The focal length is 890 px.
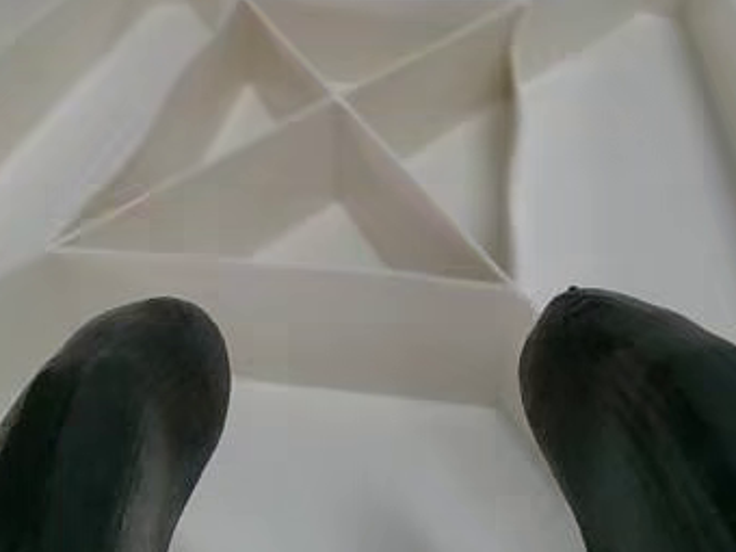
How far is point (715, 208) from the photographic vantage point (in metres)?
0.22

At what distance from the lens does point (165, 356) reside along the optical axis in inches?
3.36

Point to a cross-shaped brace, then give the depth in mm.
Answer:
(345, 159), 224 mm

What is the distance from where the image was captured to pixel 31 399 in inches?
2.77

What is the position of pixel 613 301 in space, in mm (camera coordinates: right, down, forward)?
(25, 3, 93)

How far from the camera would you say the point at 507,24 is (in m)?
0.26

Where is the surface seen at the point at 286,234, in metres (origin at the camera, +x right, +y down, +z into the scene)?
(-0.021, -0.010, 0.221)

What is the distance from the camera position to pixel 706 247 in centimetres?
20.6

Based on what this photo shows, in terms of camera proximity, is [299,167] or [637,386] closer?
[637,386]

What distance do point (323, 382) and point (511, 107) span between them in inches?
4.73

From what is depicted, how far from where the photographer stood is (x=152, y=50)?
0.31 metres

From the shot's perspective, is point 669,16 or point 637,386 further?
point 669,16

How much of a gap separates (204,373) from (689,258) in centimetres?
14.3

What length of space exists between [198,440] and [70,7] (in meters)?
0.26

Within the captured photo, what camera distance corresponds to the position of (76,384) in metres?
0.07

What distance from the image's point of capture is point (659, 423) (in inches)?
2.84

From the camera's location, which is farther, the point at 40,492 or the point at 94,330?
the point at 94,330

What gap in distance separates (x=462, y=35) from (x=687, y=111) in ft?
0.23
